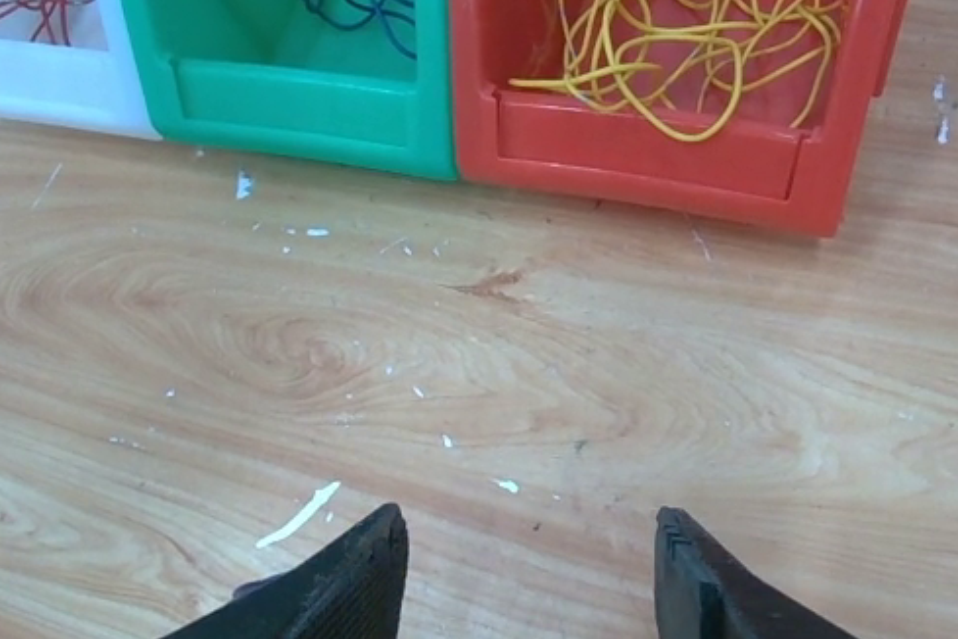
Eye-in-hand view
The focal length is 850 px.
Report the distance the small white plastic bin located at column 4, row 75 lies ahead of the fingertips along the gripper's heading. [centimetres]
21.9
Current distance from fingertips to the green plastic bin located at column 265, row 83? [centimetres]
20.9
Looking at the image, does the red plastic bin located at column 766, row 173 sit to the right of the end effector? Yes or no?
Yes.
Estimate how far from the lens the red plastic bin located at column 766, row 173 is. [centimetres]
23.9
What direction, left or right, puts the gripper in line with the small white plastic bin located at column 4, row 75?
left
